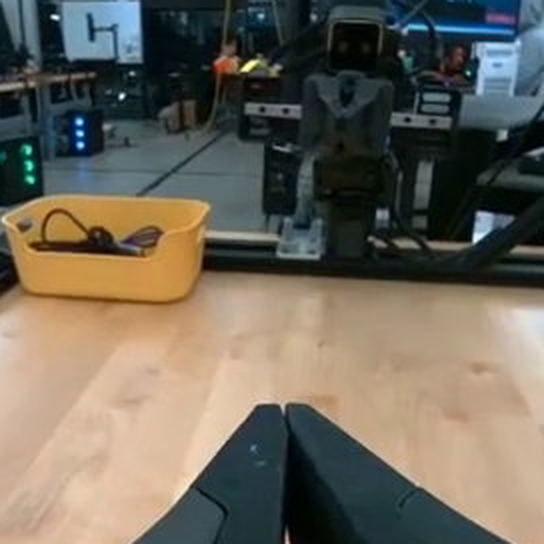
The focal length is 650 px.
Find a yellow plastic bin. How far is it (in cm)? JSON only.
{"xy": [151, 279], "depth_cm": 64.4}
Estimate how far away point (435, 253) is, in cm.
77.7
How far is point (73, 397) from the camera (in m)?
0.48
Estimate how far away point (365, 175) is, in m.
0.70
